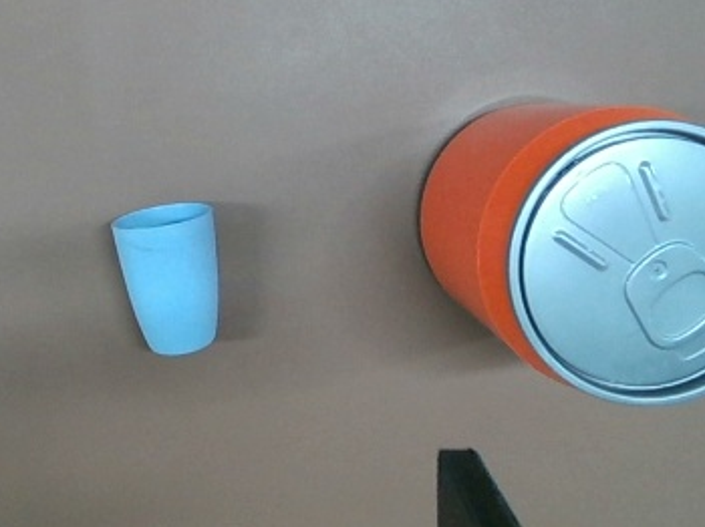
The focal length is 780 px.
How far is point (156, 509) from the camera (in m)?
0.669
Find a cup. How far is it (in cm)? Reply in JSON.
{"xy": [164, 242], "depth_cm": 57.8}
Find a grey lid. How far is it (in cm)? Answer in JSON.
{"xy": [651, 246], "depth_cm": 44.2}
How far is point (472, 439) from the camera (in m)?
0.663
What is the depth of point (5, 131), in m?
0.635
